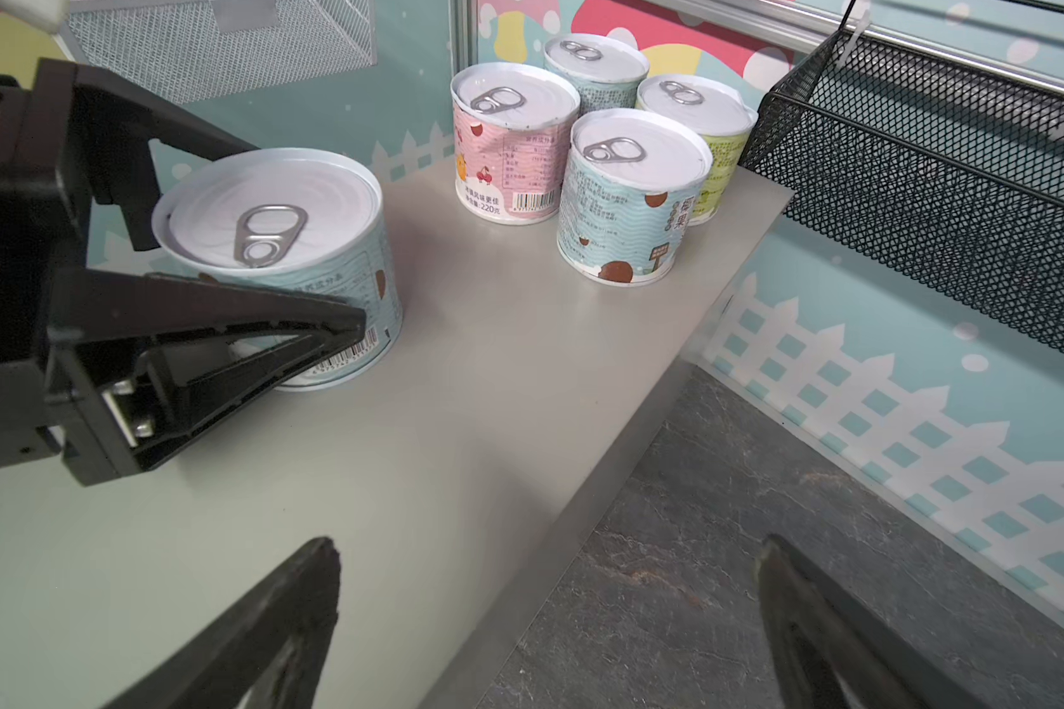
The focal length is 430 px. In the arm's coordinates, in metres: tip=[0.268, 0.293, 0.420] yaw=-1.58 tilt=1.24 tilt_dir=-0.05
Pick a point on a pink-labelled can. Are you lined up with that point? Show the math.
Pink-labelled can: at (516, 104)
Where the gripper would land, going straight down: (520, 629)
Gap right in the picture ≈ -0.016 m
Gap up in the picture ≈ 0.221 m
Picture right, in the arm's axes = (cos(yaw), sin(yaw)) = (cos(-1.58), sin(-1.58)) = (-0.009, -1.000)
Picture up, in the arm's axes = (-sin(yaw), cos(yaw)) = (1.000, -0.009)
Move = gap right * picture right + gap up * picture up = -0.016 * (-0.009, -1.000) + 0.221 * (1.000, -0.009) = (0.221, 0.014) m
New position = tip + move = (0.268, 0.293) + (0.221, 0.014) = (0.489, 0.307) m
Length of the move = sqrt(0.221^2 + 0.014^2) = 0.221 m
Lined up (within 0.02 m)? 0.221 >= 0.02, so no
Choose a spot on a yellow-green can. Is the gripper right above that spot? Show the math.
Yellow-green can: at (698, 101)
Where the gripper would land, going straight down: (520, 629)
Gap right in the picture ≈ 0.098 m
Gap up in the picture ≈ 0.251 m
Picture right, in the arm's axes = (cos(yaw), sin(yaw)) = (cos(-1.58), sin(-1.58)) = (-0.009, -1.000)
Picture up, in the arm's axes = (-sin(yaw), cos(yaw)) = (1.000, -0.009)
Move = gap right * picture right + gap up * picture up = 0.098 * (-0.009, -1.000) + 0.251 * (1.000, -0.009) = (0.250, -0.100) m
New position = tip + move = (0.268, 0.293) + (0.250, -0.100) = (0.518, 0.193) m
Length of the move = sqrt(0.250^2 + (-0.100)^2) = 0.269 m
Lined up (within 0.02 m)? 0.269 >= 0.02, so no
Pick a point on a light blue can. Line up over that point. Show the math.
Light blue can: at (639, 162)
Where the gripper would land, going straight down: (520, 629)
Gap right in the picture ≈ 0.048 m
Gap up in the picture ≈ 0.177 m
Picture right, in the arm's axes = (cos(yaw), sin(yaw)) = (cos(-1.58), sin(-1.58)) = (-0.009, -1.000)
Picture up, in the arm's axes = (-sin(yaw), cos(yaw)) = (1.000, -0.009)
Move = gap right * picture right + gap up * picture up = 0.048 * (-0.009, -1.000) + 0.177 * (1.000, -0.009) = (0.177, -0.050) m
New position = tip + move = (0.268, 0.293) + (0.177, -0.050) = (0.445, 0.243) m
Length of the move = sqrt(0.177^2 + (-0.050)^2) = 0.184 m
Already lined up (within 0.02 m)? 0.184 >= 0.02, so no
